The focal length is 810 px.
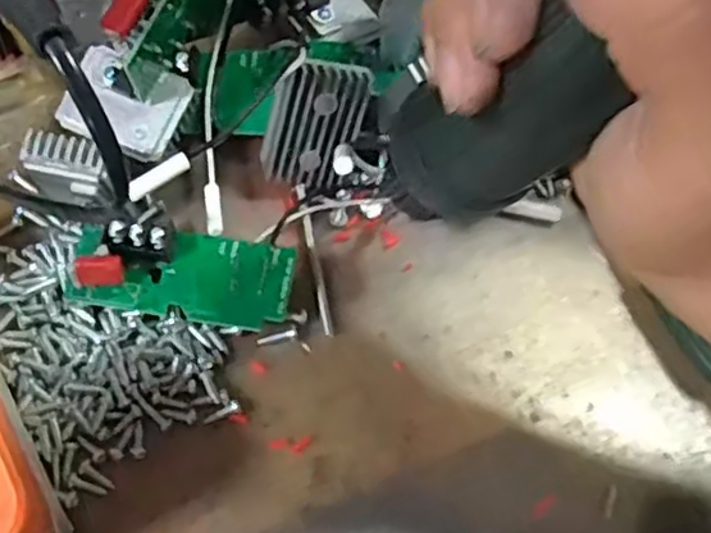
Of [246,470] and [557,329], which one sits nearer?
[246,470]

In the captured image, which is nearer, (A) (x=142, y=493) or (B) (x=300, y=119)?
(A) (x=142, y=493)

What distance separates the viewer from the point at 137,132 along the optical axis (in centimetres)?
28.9

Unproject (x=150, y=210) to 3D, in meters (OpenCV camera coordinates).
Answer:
(-0.079, -0.021, 0.304)

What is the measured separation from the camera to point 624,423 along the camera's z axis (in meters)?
0.299

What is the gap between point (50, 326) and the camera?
0.273 m

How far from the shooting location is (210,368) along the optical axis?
0.276 meters

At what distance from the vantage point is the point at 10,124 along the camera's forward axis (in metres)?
0.314

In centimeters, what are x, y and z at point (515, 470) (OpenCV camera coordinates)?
(5.3, 7.0, 28.7)

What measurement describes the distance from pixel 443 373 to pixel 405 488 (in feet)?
0.150

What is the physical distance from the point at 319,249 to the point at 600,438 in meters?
0.118

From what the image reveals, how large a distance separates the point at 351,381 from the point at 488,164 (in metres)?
0.100

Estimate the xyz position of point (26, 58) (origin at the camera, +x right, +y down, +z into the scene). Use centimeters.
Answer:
(-14.3, -9.1, 33.9)

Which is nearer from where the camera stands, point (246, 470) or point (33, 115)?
point (246, 470)

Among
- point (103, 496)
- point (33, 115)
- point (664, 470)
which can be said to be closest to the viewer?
point (103, 496)

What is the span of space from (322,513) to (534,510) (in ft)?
0.233

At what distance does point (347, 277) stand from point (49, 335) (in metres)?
0.113

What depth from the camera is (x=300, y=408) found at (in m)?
0.282

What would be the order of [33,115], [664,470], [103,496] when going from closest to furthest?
[103,496]
[664,470]
[33,115]

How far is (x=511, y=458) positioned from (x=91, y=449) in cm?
14.4

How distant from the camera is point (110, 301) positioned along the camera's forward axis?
27.7cm

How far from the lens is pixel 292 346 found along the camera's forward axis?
291mm

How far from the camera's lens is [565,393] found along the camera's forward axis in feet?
0.988
